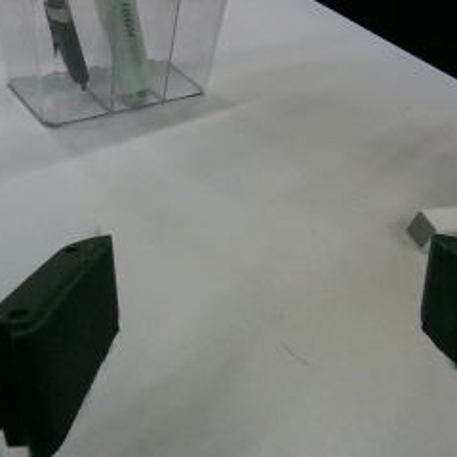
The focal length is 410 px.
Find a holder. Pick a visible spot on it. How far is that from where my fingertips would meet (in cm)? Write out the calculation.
Where the fingertips would meet: pixel (272, 256), depth: about 11.4 cm
Holder: pixel (105, 58), depth: about 23.7 cm
Ahead = object depth - fingertip depth = 23.7 - 11.4 = 12.3 cm
Right of the fingertips: about -8.6 cm
Down from the fingertips: about -10.6 cm
Straight-line distance = sqrt(ahead^2 + right^2 + down^2) = sqrt(12.3^2 + (-8.6)^2 + (-10.6)^2) = 18.4 cm
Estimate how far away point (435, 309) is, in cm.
9.4
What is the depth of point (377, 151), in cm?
32.6
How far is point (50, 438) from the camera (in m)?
0.066
